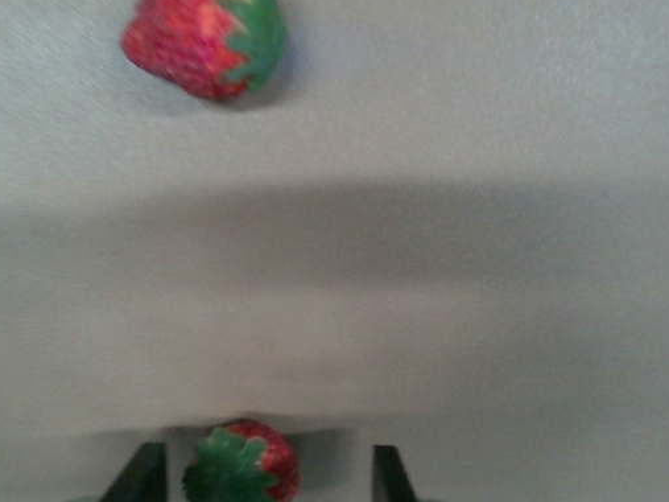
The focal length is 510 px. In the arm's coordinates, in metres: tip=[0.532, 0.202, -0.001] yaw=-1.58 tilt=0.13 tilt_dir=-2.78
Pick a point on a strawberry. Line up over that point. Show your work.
Strawberry: pixel (205, 29)
Where the gripper would land: (273, 468)
Offset right in the image ≈ -0.011 m
Offset up in the image ≈ 0.124 m
Image right, in the arm's axes = (cos(yaw), sin(yaw)) = (cos(-1.58), sin(-1.58)) = (-0.009, -1.000)
Image up, in the arm's axes = (-sin(yaw), cos(yaw)) = (1.000, -0.009)
Move = offset right · image right + offset up · image up = -0.011 · (-0.009, -1.000) + 0.124 · (1.000, -0.009) = (0.124, 0.010) m
New position = tip + move = (0.532, 0.202) + (0.124, 0.010) = (0.656, 0.212) m
Length of the move = √(0.124² + 0.010²) = 0.124 m
Lined up before moving (within 0.02 m)? 0.124 ≥ 0.02, so no
